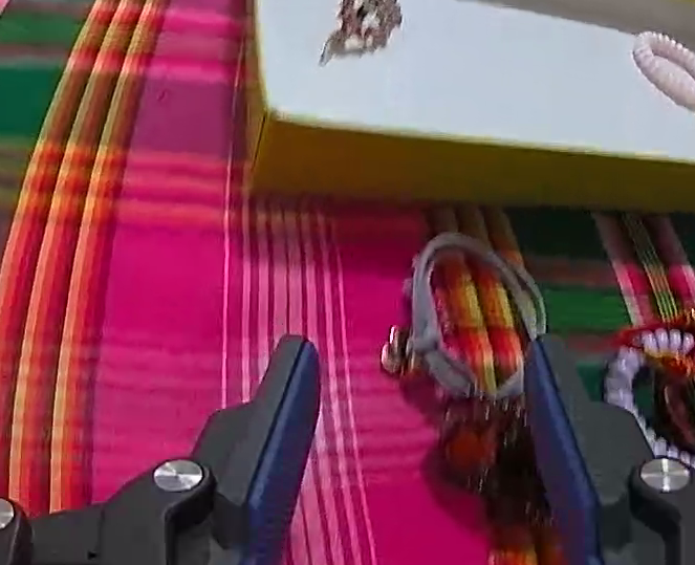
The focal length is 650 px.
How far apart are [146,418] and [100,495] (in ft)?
0.075

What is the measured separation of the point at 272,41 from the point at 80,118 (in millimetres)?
84

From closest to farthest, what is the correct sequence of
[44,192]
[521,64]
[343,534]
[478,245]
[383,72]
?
[343,534] → [44,192] → [478,245] → [383,72] → [521,64]

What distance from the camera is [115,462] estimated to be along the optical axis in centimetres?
14.3

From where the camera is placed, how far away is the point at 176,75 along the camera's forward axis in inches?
8.49

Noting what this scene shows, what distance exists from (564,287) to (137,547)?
0.169 meters

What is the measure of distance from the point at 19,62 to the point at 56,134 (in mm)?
40

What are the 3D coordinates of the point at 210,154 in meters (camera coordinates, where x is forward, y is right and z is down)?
(0.201, -0.044, -0.040)

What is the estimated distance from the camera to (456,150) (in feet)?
0.610

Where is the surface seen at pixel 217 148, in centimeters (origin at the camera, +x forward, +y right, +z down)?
(20.3, -4.3, -4.2)

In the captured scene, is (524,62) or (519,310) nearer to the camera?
(519,310)

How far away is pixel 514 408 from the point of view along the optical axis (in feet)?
0.510

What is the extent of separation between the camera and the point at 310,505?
15.0 cm

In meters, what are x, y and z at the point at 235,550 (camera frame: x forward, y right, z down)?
(0.077, -0.015, 0.035)

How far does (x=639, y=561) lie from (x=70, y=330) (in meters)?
0.140

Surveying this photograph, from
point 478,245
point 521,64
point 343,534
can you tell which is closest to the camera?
point 343,534

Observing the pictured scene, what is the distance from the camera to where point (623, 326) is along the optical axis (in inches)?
7.96

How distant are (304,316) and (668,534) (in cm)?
12.2

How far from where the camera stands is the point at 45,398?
0.146 metres

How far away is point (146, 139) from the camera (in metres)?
0.197

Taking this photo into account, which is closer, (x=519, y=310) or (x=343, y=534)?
(x=343, y=534)

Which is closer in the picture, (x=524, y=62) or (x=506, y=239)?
(x=506, y=239)

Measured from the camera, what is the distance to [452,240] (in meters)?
0.193
